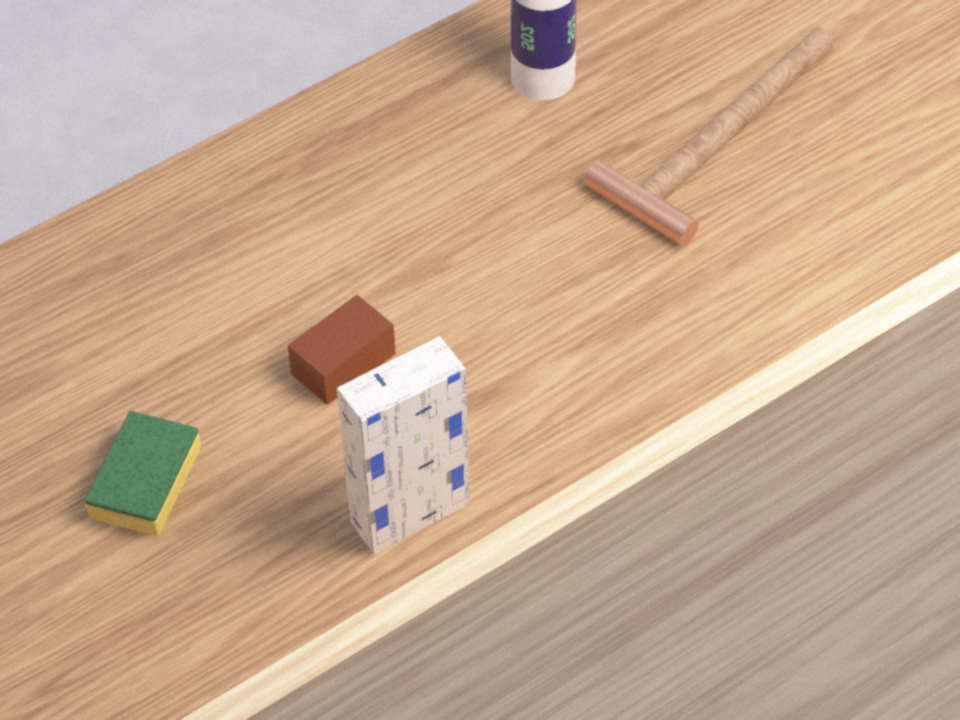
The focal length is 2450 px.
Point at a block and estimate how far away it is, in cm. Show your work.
Pixel: (341, 348)
Opposite edges: (299, 381), (384, 317)
Size in pixels = √((384 - 299)² + (381 - 317)²) = 106 px
Real size ≈ 9.0 cm
Depth = focal length · real size / size in pixels = 2450 · 9.0 / 106 = 208.0 cm
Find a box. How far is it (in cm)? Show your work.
Pixel: (405, 444)
Opposite edges: (343, 451), (467, 439)
Size in pixels = √((467 - 343)² + (451 - 439)²) = 125 px
Real size ≈ 10.0 cm
Depth = focal length · real size / size in pixels = 2450 · 10.0 / 125 = 196.0 cm
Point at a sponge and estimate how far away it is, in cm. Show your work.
Pixel: (143, 473)
Opposite edges: (117, 525), (168, 420)
Size in pixels = √((168 - 117)² + (525 - 420)²) = 117 px
Real size ≈ 9.9 cm
Depth = focal length · real size / size in pixels = 2450 · 9.9 / 117 = 207.3 cm
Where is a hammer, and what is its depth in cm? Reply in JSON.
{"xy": [703, 146], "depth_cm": 220.6}
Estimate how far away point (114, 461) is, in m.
2.00
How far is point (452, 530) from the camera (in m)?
1.99
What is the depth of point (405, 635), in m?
1.34
